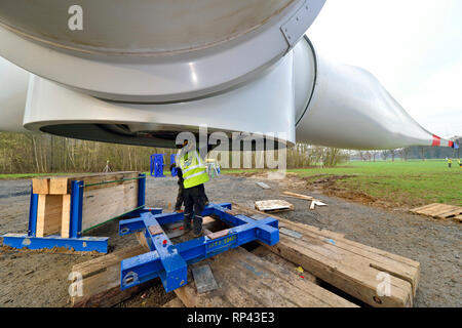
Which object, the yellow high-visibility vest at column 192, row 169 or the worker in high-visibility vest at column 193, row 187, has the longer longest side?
The worker in high-visibility vest
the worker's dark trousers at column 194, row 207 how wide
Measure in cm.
34 centimetres
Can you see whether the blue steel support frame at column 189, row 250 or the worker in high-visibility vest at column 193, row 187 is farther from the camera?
The worker in high-visibility vest
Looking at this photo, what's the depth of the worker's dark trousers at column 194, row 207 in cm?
405 centimetres
